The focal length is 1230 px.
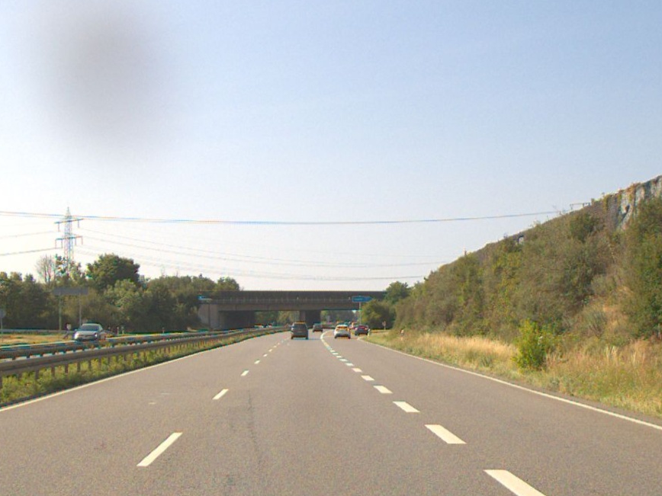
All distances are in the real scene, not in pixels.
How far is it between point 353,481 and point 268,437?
16.1ft

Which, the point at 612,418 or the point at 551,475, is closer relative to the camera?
the point at 551,475

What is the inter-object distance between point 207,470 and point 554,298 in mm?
38526

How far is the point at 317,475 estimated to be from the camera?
41.5ft

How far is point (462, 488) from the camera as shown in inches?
463

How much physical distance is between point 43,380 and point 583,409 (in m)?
16.2

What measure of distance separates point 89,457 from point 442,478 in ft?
14.3

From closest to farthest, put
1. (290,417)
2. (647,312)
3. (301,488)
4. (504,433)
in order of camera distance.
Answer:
1. (301,488)
2. (504,433)
3. (290,417)
4. (647,312)

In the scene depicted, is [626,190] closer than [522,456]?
No

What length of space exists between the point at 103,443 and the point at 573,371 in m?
16.5

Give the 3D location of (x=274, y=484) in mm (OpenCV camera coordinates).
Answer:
(-555, 2201, 11919)

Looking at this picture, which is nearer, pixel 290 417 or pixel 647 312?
pixel 290 417

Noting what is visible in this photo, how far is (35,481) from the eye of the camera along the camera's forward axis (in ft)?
39.7

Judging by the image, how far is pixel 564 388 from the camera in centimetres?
2897

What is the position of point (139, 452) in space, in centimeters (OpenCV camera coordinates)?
(-231, 236, 1478)

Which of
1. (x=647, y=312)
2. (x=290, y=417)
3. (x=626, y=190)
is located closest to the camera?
(x=290, y=417)

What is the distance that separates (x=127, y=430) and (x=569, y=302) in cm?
3399

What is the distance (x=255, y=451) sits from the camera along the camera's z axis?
15.1 m

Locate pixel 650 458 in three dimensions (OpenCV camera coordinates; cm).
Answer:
(381, 239, 1460)

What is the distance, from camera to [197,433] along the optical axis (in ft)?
57.1

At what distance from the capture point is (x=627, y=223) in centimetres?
5189

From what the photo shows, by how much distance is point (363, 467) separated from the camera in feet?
44.1

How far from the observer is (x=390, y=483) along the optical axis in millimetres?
12024
